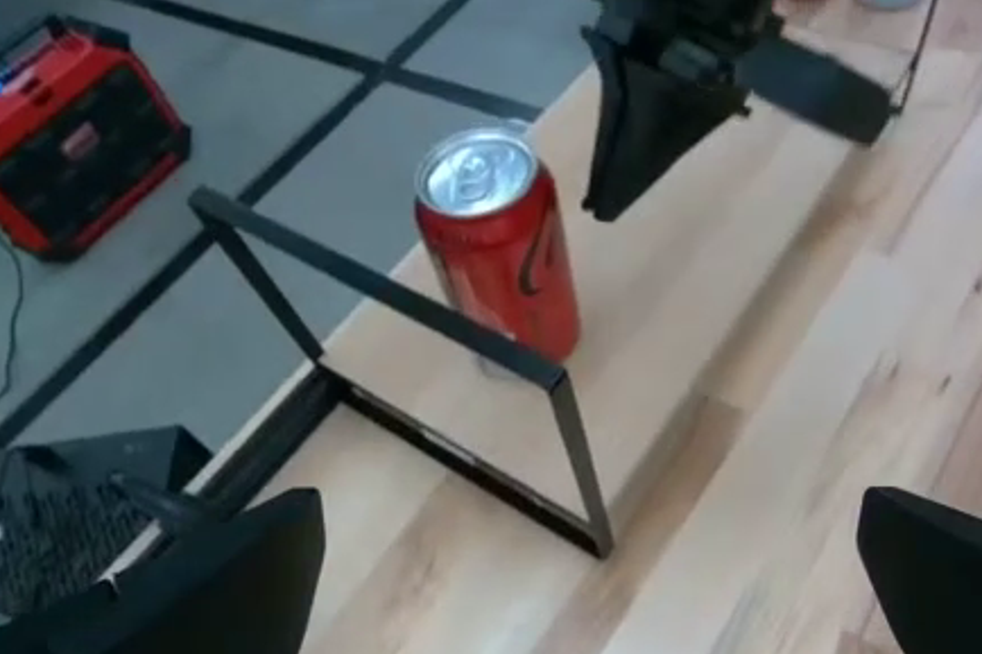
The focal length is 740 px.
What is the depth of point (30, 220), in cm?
166.8
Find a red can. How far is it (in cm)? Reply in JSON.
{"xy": [489, 220], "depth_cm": 31.3}
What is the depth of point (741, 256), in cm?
43.1
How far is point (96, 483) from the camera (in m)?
0.786
